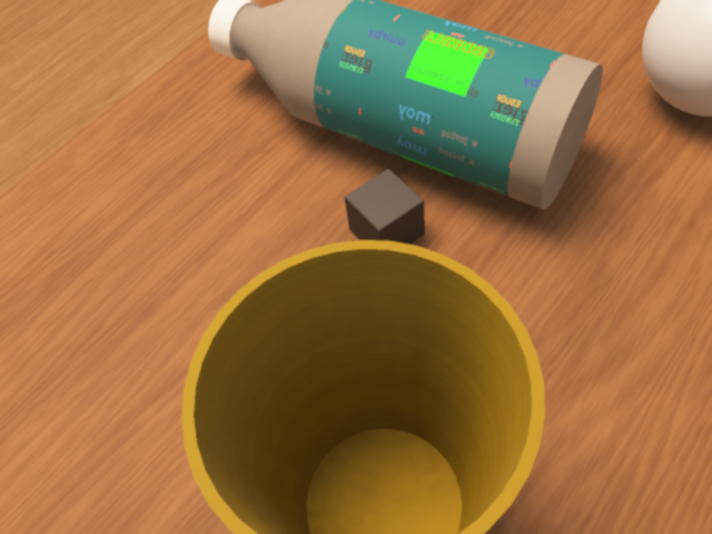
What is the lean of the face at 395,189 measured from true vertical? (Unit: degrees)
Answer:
~90°
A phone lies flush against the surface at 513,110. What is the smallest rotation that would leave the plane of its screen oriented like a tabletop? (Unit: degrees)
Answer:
~38°
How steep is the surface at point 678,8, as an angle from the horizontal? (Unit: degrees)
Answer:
~50°
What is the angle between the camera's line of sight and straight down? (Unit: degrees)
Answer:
~34°
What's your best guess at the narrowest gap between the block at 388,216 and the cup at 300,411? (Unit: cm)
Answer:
~7.2 cm
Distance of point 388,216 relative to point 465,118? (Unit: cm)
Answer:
~5.1 cm
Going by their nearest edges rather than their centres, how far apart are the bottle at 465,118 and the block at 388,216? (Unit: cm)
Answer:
~1.2 cm
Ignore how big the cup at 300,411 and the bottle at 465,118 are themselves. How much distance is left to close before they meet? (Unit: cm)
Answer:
~10.0 cm
